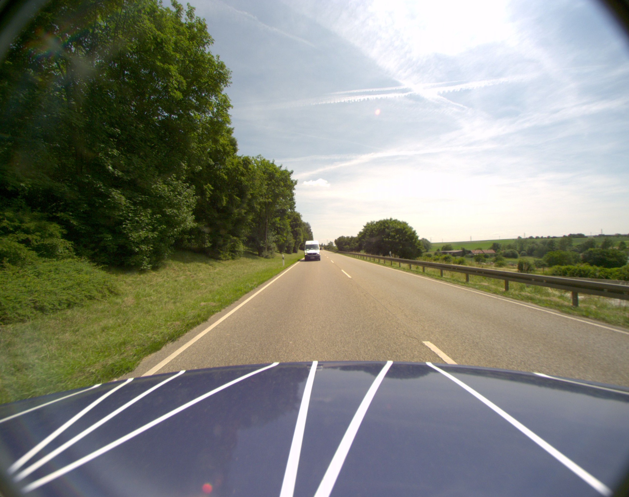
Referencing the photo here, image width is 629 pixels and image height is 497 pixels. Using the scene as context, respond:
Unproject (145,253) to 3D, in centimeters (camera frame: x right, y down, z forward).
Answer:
(-903, 14, 1174)

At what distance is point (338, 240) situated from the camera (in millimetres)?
72288

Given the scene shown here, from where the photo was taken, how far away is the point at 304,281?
11.2 m

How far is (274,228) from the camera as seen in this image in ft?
138

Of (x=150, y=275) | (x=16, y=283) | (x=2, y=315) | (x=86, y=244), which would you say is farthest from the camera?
(x=150, y=275)

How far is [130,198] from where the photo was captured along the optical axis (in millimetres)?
10492

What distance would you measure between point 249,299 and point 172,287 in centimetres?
509

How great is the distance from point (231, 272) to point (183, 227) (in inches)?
178

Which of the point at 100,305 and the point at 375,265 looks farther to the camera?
the point at 375,265

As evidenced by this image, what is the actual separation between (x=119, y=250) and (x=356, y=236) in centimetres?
6628

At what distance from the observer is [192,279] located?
12733 millimetres

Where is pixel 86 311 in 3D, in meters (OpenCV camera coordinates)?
(-6.57, 1.75, 6.33)

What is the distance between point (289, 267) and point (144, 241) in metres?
10.5

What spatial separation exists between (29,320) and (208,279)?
7780 millimetres

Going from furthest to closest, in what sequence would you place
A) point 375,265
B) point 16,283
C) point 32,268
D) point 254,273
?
1. point 375,265
2. point 254,273
3. point 32,268
4. point 16,283

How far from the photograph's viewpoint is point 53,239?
755cm

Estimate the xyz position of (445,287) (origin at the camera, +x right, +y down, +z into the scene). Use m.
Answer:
(5.49, 1.55, 9.36)

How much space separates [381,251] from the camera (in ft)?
181

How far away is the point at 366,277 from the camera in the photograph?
12.4 metres

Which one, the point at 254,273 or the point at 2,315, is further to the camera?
the point at 254,273

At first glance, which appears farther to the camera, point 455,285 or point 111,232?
point 111,232

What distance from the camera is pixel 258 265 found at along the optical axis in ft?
76.3

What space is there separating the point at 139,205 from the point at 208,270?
5.92 metres
